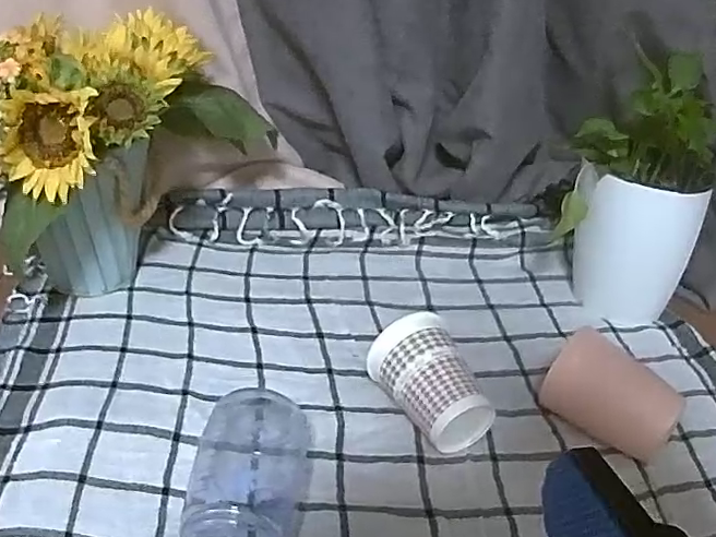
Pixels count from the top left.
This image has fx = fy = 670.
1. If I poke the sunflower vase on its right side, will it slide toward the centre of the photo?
no
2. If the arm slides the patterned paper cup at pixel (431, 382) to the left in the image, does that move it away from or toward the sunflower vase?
toward
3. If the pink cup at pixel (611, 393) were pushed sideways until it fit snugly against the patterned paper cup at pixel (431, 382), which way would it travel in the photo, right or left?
left
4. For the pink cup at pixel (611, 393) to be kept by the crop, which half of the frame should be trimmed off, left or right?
left
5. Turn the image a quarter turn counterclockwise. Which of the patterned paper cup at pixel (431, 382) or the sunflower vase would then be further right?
the patterned paper cup
